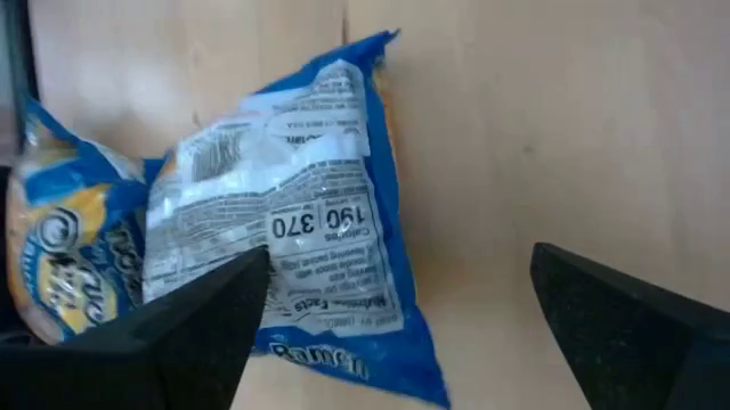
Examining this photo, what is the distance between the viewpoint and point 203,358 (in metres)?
0.07

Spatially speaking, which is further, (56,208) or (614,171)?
(56,208)

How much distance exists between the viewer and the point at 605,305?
3.08 inches

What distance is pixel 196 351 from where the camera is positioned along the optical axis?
6.8 centimetres

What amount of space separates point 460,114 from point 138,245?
15.2 centimetres

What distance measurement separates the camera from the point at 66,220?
0.16m

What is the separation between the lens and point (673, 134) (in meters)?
0.11

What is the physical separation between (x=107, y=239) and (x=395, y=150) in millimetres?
134

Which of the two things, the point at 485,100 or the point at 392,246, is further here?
the point at 485,100

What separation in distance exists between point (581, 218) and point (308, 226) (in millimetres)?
85

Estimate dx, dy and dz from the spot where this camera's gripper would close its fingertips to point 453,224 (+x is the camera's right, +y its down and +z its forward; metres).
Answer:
(0.021, -0.011, 0.023)

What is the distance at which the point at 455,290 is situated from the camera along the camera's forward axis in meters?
0.13

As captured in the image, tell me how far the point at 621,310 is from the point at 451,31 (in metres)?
0.10

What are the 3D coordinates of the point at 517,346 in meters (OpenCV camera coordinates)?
(0.052, 0.049, 0.125)

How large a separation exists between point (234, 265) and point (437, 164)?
0.08 m

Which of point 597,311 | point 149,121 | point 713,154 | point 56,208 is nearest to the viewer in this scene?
point 597,311

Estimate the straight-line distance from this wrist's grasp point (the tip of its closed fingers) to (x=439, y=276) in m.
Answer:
0.03

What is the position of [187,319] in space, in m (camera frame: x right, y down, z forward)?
(-0.031, 0.020, 0.065)

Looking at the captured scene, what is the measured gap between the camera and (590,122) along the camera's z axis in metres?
0.11

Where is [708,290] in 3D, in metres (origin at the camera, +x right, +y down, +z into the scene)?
(0.098, 0.025, 0.104)

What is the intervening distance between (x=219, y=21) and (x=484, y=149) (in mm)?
137

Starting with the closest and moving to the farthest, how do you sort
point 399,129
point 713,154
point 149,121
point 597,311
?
point 597,311, point 713,154, point 399,129, point 149,121

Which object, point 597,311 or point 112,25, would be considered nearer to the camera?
point 597,311

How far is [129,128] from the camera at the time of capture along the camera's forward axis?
0.20 metres

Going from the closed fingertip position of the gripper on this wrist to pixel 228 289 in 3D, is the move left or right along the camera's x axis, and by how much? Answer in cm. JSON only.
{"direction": "left", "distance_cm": 4.0}

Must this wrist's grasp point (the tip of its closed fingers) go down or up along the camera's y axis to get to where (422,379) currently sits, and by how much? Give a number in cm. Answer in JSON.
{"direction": "down", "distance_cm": 2.9}

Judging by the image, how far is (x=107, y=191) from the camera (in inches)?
6.41
